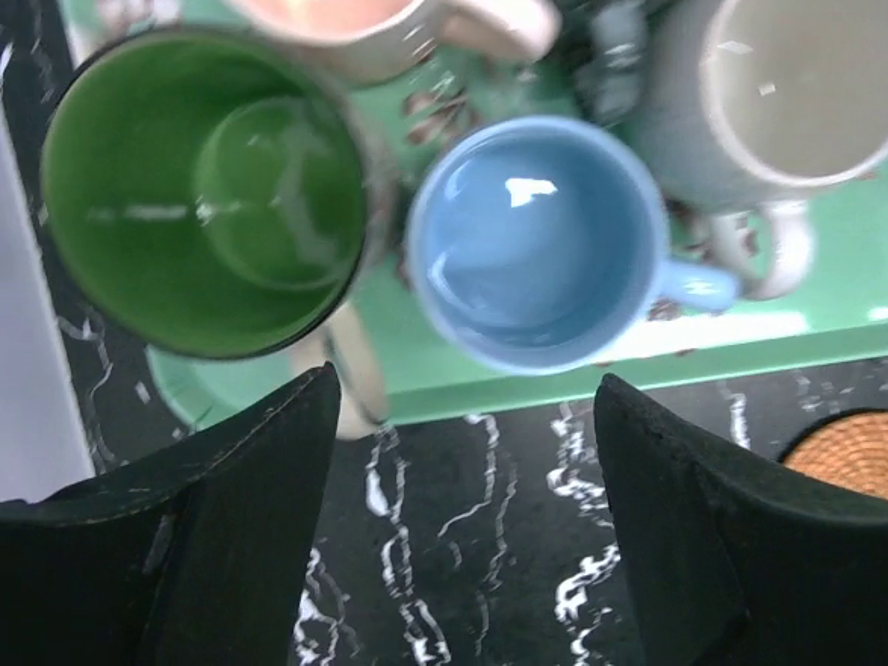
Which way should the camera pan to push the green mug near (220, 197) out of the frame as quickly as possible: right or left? Right.
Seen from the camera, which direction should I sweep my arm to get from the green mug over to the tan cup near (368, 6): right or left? Right.
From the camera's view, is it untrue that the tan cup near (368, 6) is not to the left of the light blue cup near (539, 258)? Yes.
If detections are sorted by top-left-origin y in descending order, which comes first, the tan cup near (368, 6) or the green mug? The green mug.
